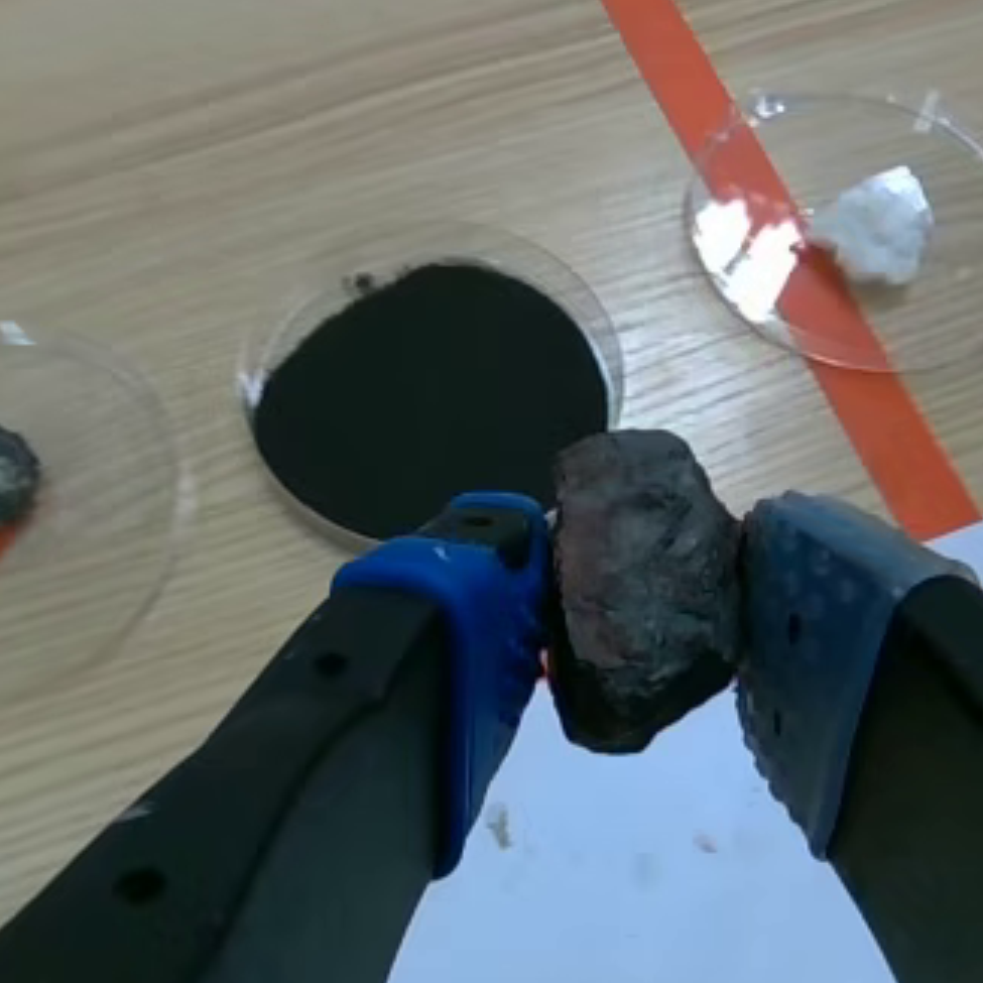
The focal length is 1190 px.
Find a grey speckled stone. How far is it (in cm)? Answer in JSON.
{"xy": [642, 542], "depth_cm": 13.6}
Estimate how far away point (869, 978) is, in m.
0.236
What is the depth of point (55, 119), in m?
0.318
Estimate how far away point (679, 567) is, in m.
0.136
